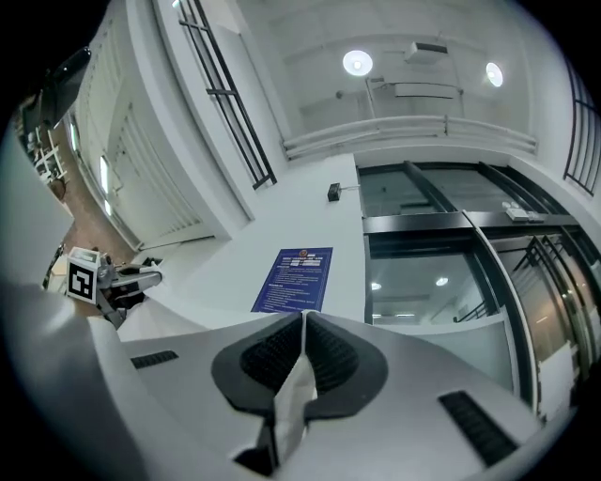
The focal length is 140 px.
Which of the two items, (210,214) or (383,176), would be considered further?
(383,176)

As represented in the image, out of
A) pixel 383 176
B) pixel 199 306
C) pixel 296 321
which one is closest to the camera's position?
pixel 296 321

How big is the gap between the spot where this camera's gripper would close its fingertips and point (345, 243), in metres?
0.608

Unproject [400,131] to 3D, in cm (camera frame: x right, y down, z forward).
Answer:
(177.7, -206.1, 193.3)

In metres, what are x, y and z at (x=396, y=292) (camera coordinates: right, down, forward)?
(0.591, 0.320, 0.793)

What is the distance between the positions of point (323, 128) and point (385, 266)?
11.303 feet

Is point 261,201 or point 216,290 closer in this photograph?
point 216,290

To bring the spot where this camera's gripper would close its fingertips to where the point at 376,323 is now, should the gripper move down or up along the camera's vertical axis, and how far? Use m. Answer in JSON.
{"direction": "down", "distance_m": 0.406}

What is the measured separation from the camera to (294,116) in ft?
8.965

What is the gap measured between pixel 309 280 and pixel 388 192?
1915mm

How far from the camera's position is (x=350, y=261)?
0.589 metres

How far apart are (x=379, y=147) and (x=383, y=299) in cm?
263.9

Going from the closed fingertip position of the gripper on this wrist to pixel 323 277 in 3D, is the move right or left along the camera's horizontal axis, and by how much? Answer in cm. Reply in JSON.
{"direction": "right", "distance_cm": 8.4}

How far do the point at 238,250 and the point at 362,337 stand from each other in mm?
1034

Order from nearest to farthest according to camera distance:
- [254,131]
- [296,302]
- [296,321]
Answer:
[296,321], [296,302], [254,131]

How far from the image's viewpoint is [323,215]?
0.929m

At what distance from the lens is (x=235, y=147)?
142.7 cm

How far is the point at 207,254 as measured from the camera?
3.696 ft

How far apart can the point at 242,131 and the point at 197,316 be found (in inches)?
81.41

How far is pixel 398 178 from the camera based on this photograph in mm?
2046

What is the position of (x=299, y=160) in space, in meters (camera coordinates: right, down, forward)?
(-0.123, -1.771, 2.787)

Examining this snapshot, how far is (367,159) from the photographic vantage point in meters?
2.281

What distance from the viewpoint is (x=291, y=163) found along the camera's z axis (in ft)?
9.323

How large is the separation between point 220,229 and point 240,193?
370mm

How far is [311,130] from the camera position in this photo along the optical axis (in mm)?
2910

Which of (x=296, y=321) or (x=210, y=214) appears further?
(x=210, y=214)

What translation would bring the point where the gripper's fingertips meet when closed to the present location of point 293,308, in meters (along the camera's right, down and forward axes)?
(-0.036, 0.194, 0.398)
